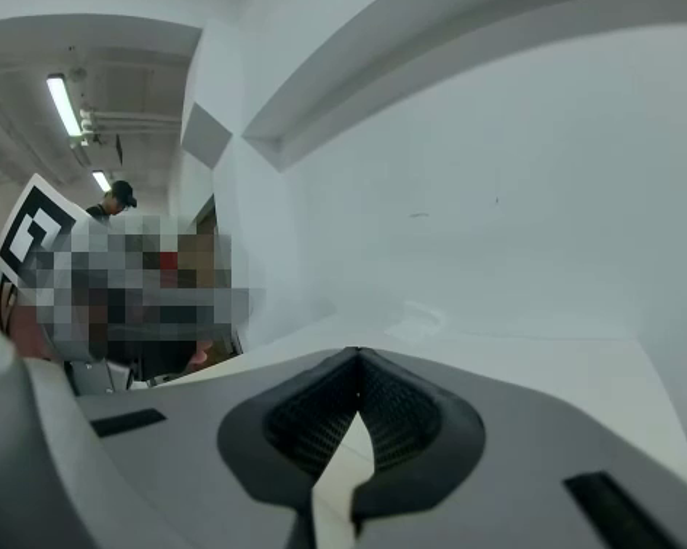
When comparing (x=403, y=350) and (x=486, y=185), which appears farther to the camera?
(x=403, y=350)

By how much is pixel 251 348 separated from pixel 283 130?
94.7cm

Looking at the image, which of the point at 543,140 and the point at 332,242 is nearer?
the point at 543,140

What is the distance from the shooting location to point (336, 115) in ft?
1.851

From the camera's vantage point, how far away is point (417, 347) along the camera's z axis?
0.463m

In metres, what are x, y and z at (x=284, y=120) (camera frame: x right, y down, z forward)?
(-0.229, -0.550, 0.673)

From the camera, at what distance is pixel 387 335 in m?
0.545

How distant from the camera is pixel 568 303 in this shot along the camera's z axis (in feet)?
0.948

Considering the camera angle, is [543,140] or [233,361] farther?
[233,361]

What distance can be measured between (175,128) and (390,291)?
3.480m

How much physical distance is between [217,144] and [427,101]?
87.7cm

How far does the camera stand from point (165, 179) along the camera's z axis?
3.709 meters

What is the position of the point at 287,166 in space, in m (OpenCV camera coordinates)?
(-0.232, -0.423, 0.805)

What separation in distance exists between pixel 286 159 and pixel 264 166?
94 millimetres

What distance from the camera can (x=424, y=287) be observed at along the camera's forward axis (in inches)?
20.00

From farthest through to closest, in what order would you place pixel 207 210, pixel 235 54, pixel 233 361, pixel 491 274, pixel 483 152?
pixel 207 210 → pixel 235 54 → pixel 233 361 → pixel 491 274 → pixel 483 152

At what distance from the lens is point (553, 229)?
281 millimetres

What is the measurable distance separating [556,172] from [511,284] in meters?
0.226

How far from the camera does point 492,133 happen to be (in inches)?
12.01

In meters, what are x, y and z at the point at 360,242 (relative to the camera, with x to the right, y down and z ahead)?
(0.047, -0.091, 0.621)

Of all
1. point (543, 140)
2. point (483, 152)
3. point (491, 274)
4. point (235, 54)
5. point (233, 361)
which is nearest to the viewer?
point (543, 140)

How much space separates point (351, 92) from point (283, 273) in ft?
2.262

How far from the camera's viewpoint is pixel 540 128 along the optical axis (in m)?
0.242
